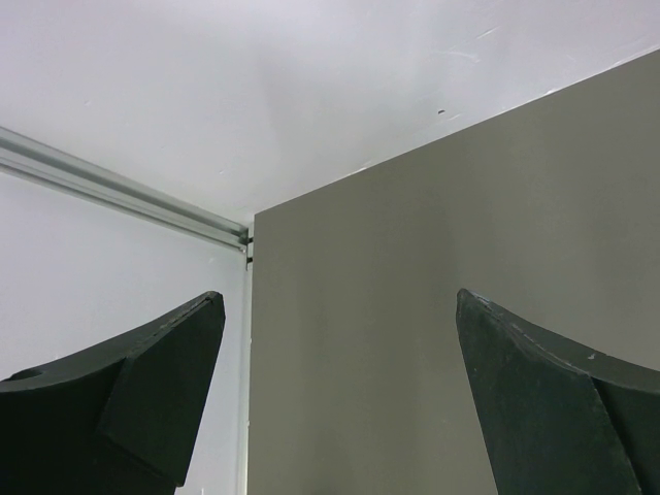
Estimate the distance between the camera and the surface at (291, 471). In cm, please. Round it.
41 centimeters.
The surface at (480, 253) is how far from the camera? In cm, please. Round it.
36 centimeters.
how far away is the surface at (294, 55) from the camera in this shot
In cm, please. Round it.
31 centimeters.
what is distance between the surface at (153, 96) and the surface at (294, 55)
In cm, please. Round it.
13 centimeters.
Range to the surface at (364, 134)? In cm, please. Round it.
41 centimeters.
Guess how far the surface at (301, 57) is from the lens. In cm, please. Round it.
32 centimeters.
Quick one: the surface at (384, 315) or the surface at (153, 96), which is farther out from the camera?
The surface at (384, 315).
